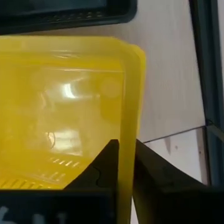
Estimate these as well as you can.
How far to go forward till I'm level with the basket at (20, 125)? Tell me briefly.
6.2 cm.
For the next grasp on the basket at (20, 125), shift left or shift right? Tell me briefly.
Looks like left.
